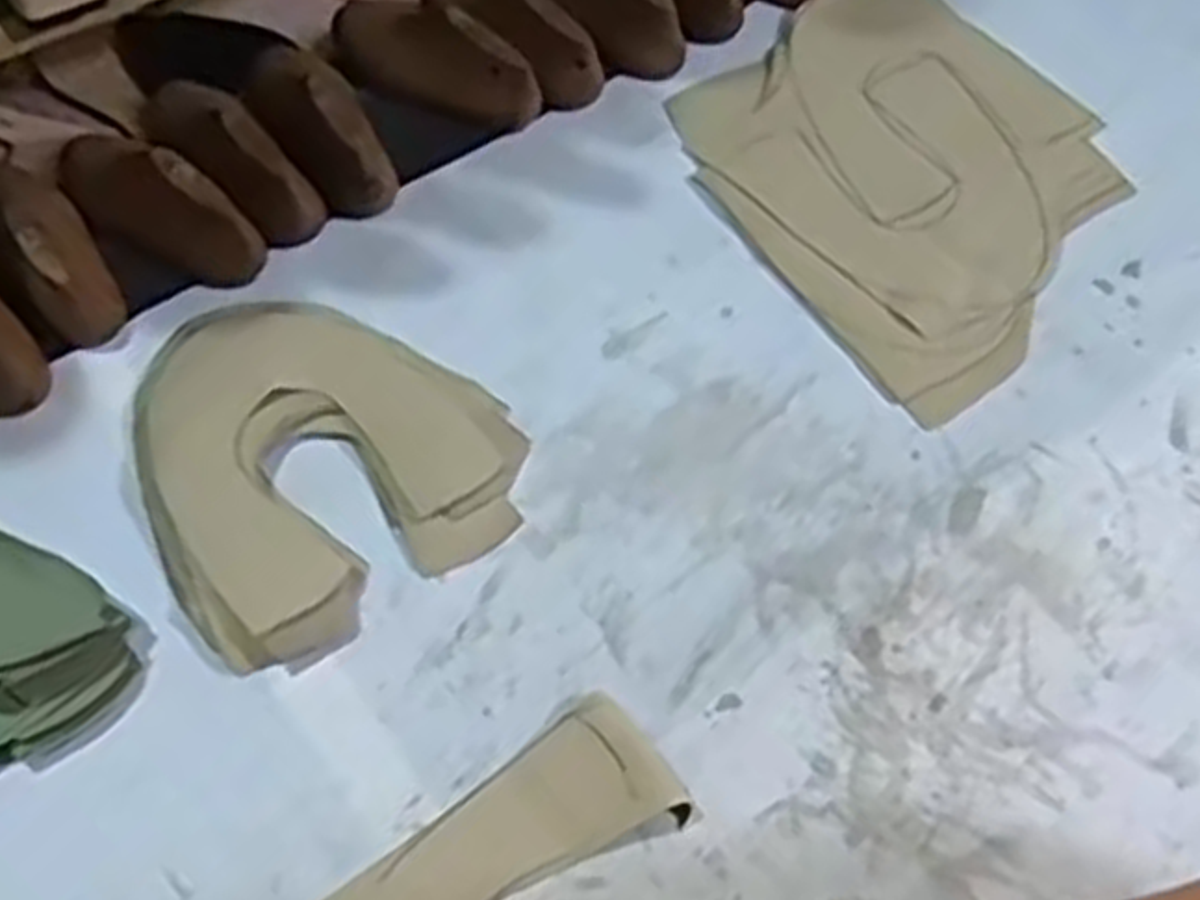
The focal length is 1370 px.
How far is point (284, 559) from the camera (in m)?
0.669
